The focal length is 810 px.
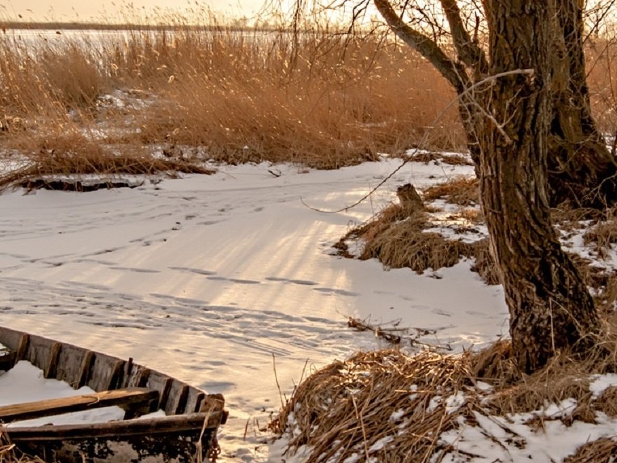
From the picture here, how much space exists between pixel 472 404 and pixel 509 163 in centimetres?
114

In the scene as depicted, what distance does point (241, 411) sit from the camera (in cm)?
458

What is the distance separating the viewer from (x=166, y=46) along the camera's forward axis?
49.6ft

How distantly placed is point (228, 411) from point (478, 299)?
263 centimetres

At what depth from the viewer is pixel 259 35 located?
14.0 m

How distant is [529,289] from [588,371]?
47 centimetres

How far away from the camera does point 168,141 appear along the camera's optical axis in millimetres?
11163

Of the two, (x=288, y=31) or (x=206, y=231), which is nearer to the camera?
(x=288, y=31)

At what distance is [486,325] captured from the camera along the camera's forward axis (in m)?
5.90

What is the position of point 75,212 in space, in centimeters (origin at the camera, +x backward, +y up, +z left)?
(-931, 21, 263)

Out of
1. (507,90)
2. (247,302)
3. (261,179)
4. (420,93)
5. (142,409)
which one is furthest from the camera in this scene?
(420,93)

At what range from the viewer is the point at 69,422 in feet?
12.7

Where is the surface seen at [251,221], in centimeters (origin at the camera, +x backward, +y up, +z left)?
(-863, 10, 60)

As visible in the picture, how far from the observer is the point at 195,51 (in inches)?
550

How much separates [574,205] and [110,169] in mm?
5741

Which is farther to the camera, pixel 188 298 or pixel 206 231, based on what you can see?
pixel 206 231

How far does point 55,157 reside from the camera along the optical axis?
10303mm

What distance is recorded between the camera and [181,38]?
15009mm

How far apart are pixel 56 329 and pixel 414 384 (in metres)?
2.95

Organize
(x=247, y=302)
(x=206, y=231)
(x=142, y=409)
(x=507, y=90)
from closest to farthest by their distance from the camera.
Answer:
1. (x=507, y=90)
2. (x=142, y=409)
3. (x=247, y=302)
4. (x=206, y=231)

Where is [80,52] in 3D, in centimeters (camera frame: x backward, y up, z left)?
(-1446, 314, 399)

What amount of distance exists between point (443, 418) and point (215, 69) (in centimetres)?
1011

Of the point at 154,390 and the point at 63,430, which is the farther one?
the point at 154,390
